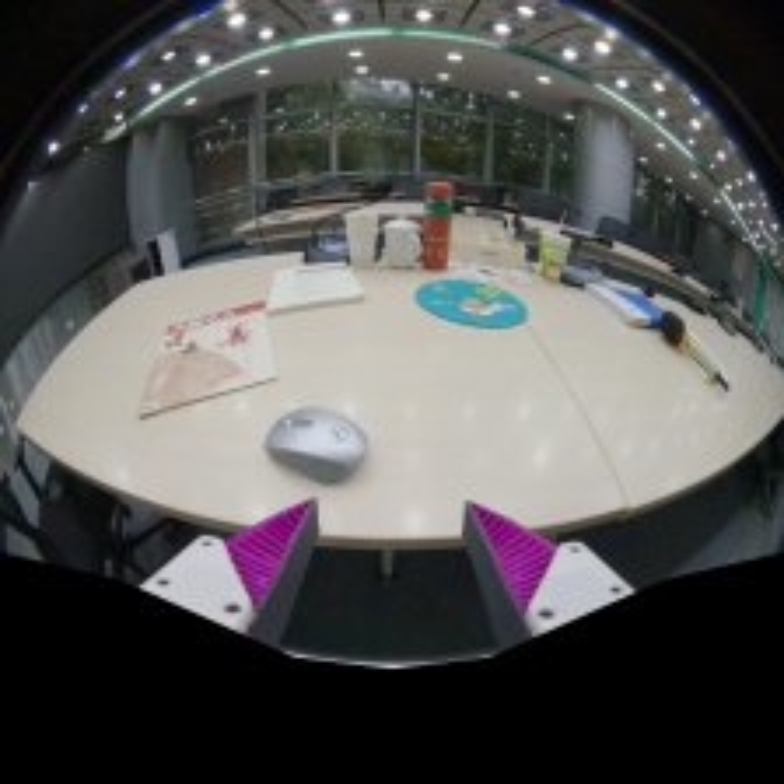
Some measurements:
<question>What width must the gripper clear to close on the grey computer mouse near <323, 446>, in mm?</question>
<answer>59 millimetres.</answer>
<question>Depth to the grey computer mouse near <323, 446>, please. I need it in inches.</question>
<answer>9.7 inches.</answer>
